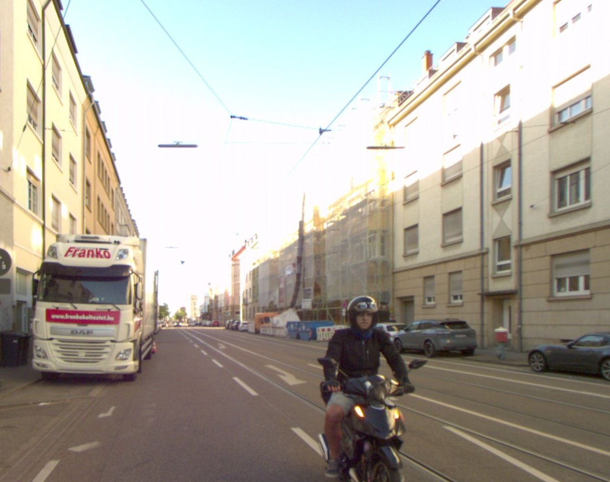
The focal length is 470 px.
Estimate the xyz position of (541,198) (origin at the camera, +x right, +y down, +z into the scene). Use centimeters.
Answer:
(890, -140, 2181)

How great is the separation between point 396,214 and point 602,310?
15.9 metres

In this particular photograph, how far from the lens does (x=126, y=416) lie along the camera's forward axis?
23.9 ft

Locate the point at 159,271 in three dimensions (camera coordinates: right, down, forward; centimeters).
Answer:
(-663, 130, 2024)

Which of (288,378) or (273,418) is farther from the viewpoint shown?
(288,378)

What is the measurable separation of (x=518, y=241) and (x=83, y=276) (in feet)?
61.2

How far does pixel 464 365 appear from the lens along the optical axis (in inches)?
707

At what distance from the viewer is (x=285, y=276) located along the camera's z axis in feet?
174

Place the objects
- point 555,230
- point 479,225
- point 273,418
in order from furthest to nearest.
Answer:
point 479,225 > point 555,230 > point 273,418

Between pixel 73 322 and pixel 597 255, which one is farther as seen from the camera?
pixel 597 255

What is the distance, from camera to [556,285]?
2072 cm

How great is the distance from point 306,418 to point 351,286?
2768cm

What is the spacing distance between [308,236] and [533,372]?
30.9 metres

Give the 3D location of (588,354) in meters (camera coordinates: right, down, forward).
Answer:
(7.17, 3.13, 14.01)

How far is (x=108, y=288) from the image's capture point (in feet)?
33.7

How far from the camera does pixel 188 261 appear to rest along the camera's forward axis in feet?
106

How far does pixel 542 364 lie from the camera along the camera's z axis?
15450mm

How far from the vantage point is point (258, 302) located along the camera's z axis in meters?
78.4

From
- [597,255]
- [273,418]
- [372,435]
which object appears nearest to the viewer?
[372,435]

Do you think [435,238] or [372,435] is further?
[435,238]

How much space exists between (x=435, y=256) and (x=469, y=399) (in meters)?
19.0

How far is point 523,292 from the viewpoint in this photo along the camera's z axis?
2201cm

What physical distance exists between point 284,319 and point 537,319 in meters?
26.0
